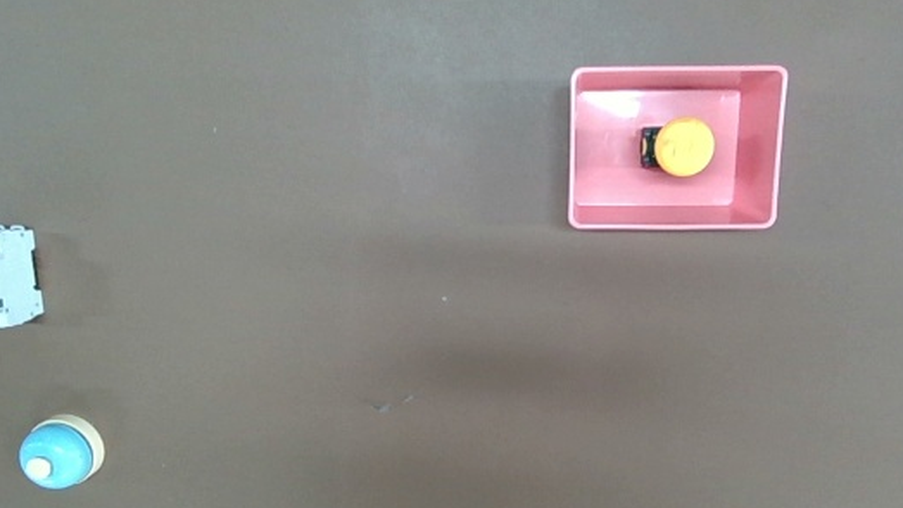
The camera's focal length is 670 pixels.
Would the NumPy slice img[:, :img.shape[1] // 2] include the yellow button at <684, 140>?
=> no
Scanning the photo from its left edge to its right, does the centre come after or before the pink box at <739, 101>?
=> before
